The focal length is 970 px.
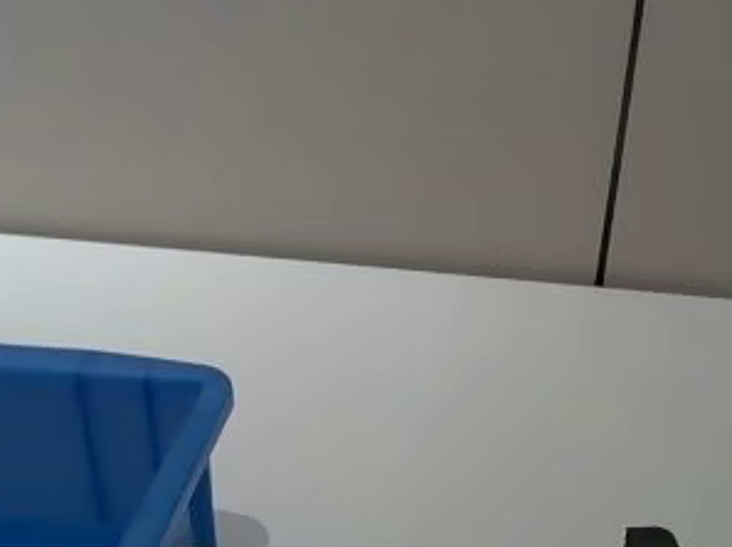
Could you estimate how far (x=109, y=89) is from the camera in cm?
53.2

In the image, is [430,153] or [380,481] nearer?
[380,481]

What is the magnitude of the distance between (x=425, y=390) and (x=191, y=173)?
7.76 inches

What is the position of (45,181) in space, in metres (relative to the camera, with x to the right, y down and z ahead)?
(-0.183, -0.053, 0.565)

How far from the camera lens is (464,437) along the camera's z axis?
1.348 feet

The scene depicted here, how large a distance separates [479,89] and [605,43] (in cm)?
6.6

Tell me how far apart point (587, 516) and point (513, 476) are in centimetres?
3.5

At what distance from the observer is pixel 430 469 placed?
0.39 meters

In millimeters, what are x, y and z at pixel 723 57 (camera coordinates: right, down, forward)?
(173, -104, 468)

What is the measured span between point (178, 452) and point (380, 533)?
0.342 ft

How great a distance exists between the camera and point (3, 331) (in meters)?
0.48

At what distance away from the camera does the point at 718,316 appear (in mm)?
496

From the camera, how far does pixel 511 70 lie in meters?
0.49

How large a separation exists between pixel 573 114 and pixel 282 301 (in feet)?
0.58

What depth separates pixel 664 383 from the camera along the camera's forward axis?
1.464 feet

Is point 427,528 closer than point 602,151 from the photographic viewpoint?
Yes

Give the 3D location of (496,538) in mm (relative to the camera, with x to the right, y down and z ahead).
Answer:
(49, 100, 359)

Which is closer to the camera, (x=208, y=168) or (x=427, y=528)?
(x=427, y=528)

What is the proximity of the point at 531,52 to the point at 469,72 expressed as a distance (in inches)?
1.26

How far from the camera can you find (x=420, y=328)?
486 mm

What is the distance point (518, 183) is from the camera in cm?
51.6

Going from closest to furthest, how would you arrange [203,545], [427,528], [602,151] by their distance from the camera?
[203,545]
[427,528]
[602,151]

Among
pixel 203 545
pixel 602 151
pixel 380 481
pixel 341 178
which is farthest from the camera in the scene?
pixel 341 178
